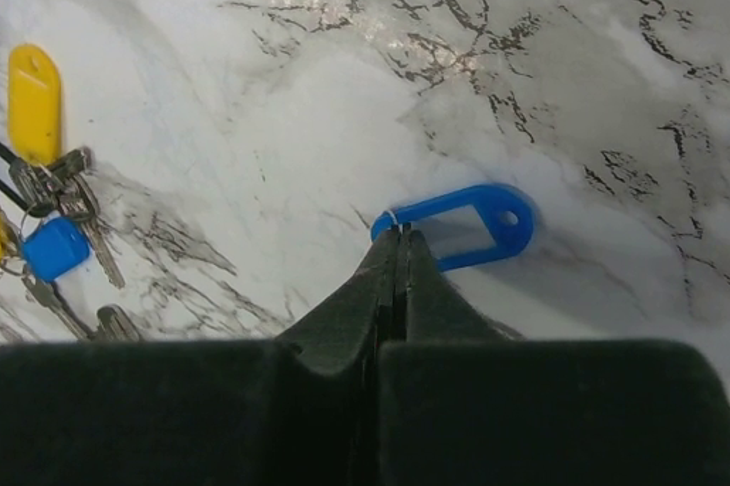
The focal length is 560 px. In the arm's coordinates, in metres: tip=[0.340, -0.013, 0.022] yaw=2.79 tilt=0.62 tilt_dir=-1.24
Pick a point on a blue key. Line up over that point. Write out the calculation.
Blue key: pixel (57, 247)
Spot straight below the gripper: (414, 228)
Offset right in the image ≈ -0.170 m
Offset up in the image ≈ -0.045 m
Image right, in the arm's axes = (cos(yaw), sin(yaw)) = (cos(2.79), sin(2.79)) = (-0.939, 0.344)
Image up, in the arm's axes = (-sin(yaw), cos(yaw)) = (-0.344, -0.939)
Move = offset right × image right + offset up × image up = -0.170 × (-0.939, 0.344) + (-0.045) × (-0.344, -0.939) = (0.175, -0.016) m
Goal = tip + move = (0.340, -0.013) + (0.175, -0.016) = (0.515, -0.029) m
Distance to move = √(0.175² + (-0.016)²) = 0.176 m
Lined up already (within 0.02 m)? 0.176 ≥ 0.02, so no
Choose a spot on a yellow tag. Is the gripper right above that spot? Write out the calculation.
Yellow tag: pixel (34, 84)
Spot straight below the gripper: (414, 228)
Offset right in the image ≈ -0.149 m
Offset up in the image ≈ 0.028 m
Image right, in the arm's axes = (cos(yaw), sin(yaw)) = (cos(2.79), sin(2.79)) = (-0.939, 0.344)
Image up, in the arm's axes = (-sin(yaw), cos(yaw)) = (-0.344, -0.939)
Move = offset right × image right + offset up × image up = -0.149 × (-0.939, 0.344) + 0.028 × (-0.344, -0.939) = (0.130, -0.078) m
Goal = tip + move = (0.340, -0.013) + (0.130, -0.078) = (0.470, -0.091) m
Distance to move = √(0.130² + (-0.078)²) = 0.152 m
Lined up (within 0.02 m)? 0.152 ≥ 0.02, so no
